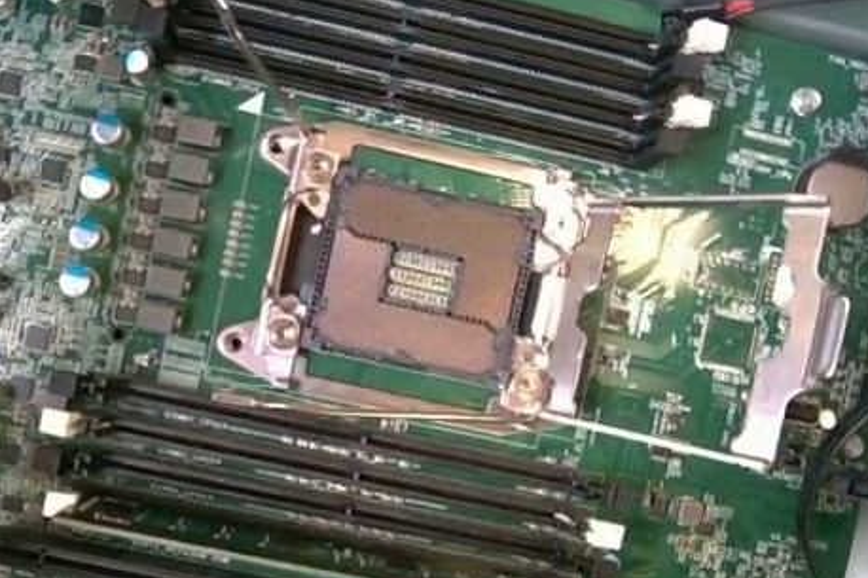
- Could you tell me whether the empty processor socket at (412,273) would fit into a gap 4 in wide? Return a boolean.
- true
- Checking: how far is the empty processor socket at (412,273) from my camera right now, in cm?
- roughly 21.1 cm
